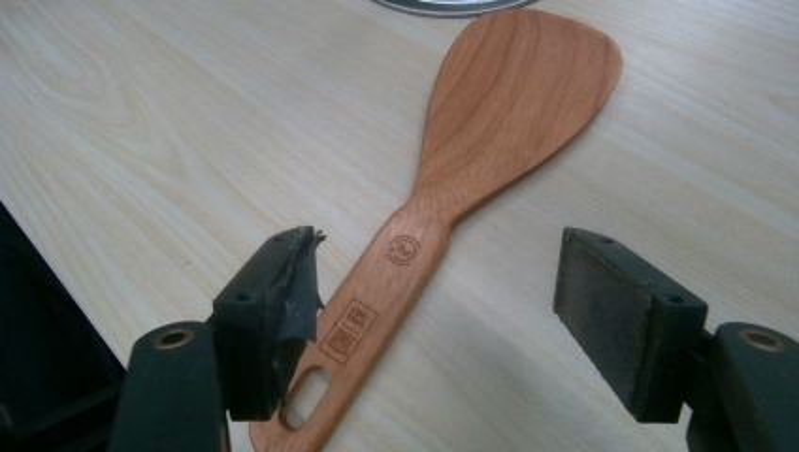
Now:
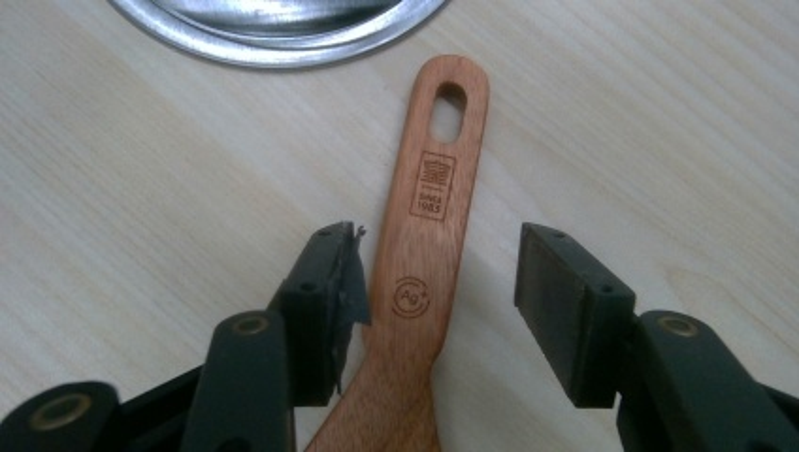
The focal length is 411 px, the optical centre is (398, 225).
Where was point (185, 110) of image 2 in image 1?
[408, 35]
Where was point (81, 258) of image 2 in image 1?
[346, 107]
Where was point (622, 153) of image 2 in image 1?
[711, 38]
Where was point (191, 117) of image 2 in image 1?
[411, 38]
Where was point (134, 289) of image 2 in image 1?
[380, 121]
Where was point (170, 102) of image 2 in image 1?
[398, 33]
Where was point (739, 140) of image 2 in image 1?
out of view
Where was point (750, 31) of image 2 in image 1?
out of view
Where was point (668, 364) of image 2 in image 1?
on the gripper
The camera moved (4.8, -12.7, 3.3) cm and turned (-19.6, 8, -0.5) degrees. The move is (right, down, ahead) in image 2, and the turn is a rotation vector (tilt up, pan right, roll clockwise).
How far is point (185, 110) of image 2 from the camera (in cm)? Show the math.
In image 1: (408, 35)
Lens distortion: small
With the camera's turn undone = (408, 35) rotated by (19.6, -8, 0.5) degrees = (347, -180)
Disparity in y = -180 − 110 = -290 px
Pixels from centre = -180 − 225 = -405 px
Depth = (focal length × move down − pixels from centre × move ahead) / disparity = (411 × (-12.7) − (-405) × 3.3) / (-290) = (-5219.7 − (-1336.5)) / (-290) = -3883.2 / (-290) = 13.4 cm
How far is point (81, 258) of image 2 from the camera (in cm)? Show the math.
In image 1: (346, 107)
Lens distortion: small
With the camera's turn undone = (346, 107) rotated by (19.6, -8, 0.5) degrees = (272, -78)
Disparity in y = -78 − 258 = -336 px
Pixels from centre = -78 − 225 = -303 px
Depth = (focal length × move down − pixels from centre × move ahead) / disparity = (411 × (-12.7) − (-303) × 3.3) / (-336) = (-5219.7 − (-999.9)) / (-336) = -4219.8 / (-336) = 12.6 cm
